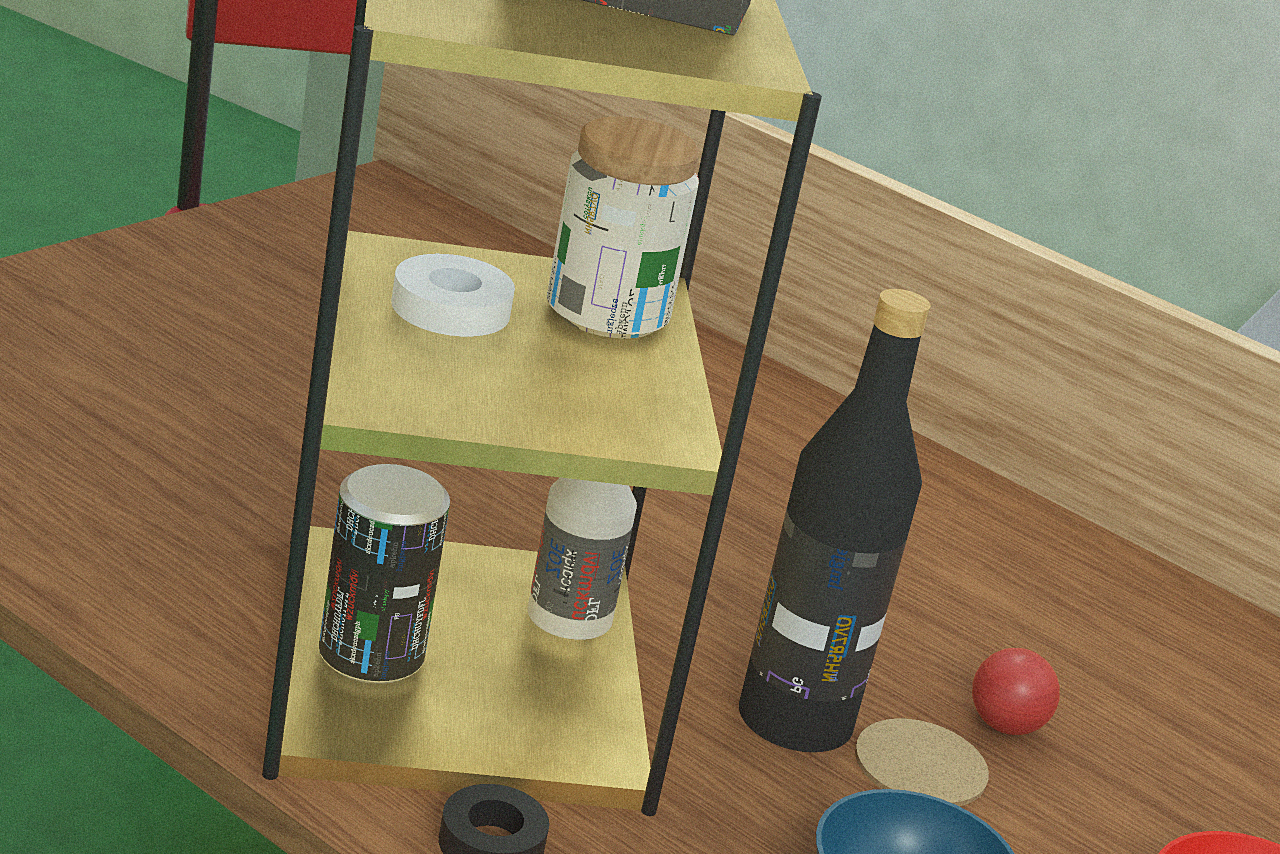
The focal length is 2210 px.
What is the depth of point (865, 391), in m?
1.306
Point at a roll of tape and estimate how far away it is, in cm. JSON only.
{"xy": [496, 813], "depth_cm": 127.5}
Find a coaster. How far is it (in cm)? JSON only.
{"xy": [922, 760], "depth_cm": 140.6}
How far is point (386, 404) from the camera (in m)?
1.205
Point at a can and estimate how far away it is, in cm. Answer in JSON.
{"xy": [383, 573], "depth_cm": 131.0}
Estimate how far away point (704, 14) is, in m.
1.160
